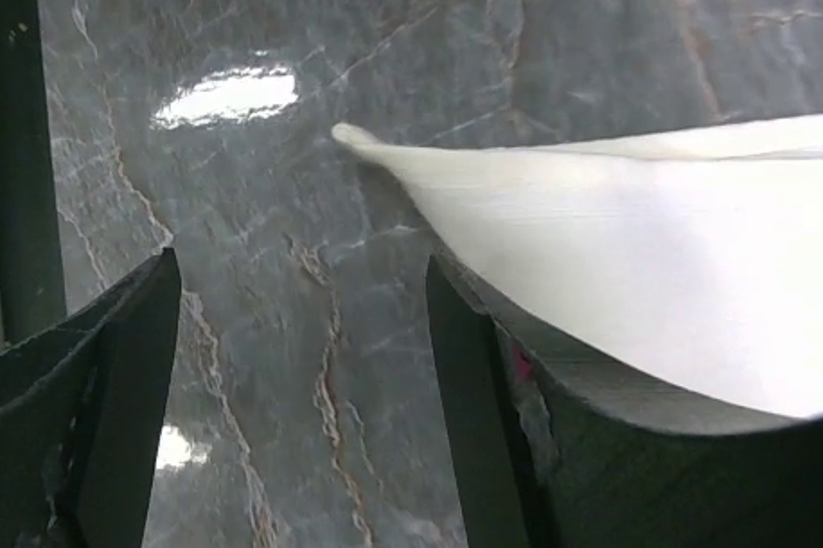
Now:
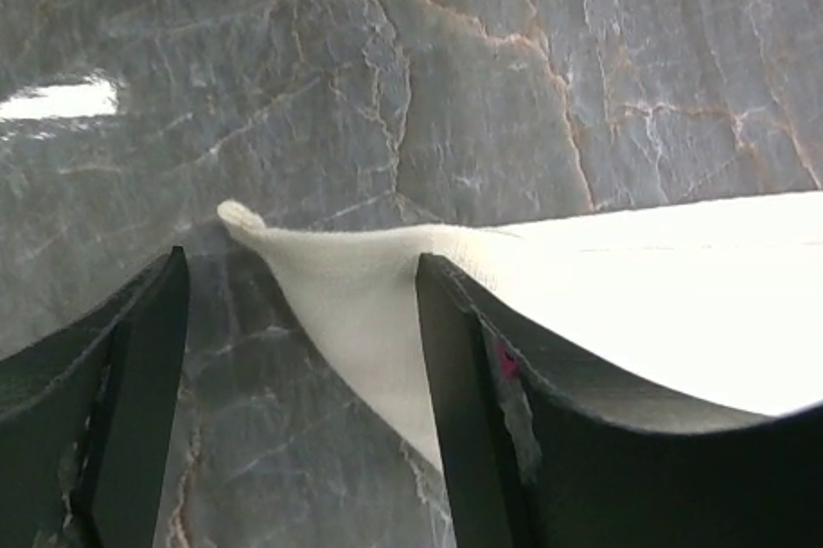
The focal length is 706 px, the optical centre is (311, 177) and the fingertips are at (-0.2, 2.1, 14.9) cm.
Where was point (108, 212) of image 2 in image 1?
[259, 131]
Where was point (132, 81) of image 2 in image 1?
[274, 23]
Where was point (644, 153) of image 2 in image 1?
[780, 62]
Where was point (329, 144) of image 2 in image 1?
[446, 67]
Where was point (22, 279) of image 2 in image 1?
[194, 183]
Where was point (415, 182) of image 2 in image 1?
[530, 98]
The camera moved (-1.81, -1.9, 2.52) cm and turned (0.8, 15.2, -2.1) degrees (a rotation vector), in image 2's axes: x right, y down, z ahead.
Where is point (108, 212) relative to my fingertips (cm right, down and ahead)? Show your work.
Match in image 1: (259, 131)
Lens distortion: small
With the camera's turn undone = (259, 131) rotated by (-0.8, -15.2, 2.1) degrees = (64, 133)
Disparity in y = 133 - 212 = -79 px
Pixels from centre = 133 - 177 = -44 px
Depth = (focal length * move down - pixels from centre * move ahead) / disparity = (706 * (-1.9) - (-44) * 2.52) / (-79) = (-1341.4 - (-110.88)) / (-79) = -1230.52 / (-79) = 15.6 cm
Right of the camera = (x - centre x) * depth / focal length = (108 - 311) * 15.6 / 706 = -4.5 cm
Down from the camera = (y - centre y) * depth / focal length = (212 - 177) * 15.6 / 706 = 0.8 cm
Offset = (right, down, depth) - fingertips = (-4.5, 0.8, 15.6) - (-0.2, 2.1, 14.9) = (-4.3, -1.3, 0.7) cm
Between the fingers? maybe
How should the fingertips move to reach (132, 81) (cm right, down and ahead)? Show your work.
Match in image 1: (274, 23)
Lens distortion: small
With the camera's turn undone = (274, 23) rotated by (-0.8, -15.2, 2.1) degrees = (85, 21)
Disparity in y = 21 - 81 = -60 px
Pixels from centre = 21 - 177 = -156 px
Depth = (focal length * move down - pixels from centre * move ahead) / disparity = (706 * (-1.9) - (-156) * 2.52) / (-60) = (-1341.4 - (-393.12)) / (-60) = -948.28 / (-60) = 15.8 cm
Right of the camera = (x - centre x) * depth / focal length = (132 - 311) * 15.8 / 706 = -4.0 cm
Down from the camera = (y - centre y) * depth / focal length = (81 - 177) * 15.8 / 706 = -2.1 cm
Offset = (right, down, depth) - fingertips = (-4.0, -2.1, 15.8) - (-0.2, 2.1, 14.9) = (-3.8, -4.2, 0.9) cm
Between the fingers? no
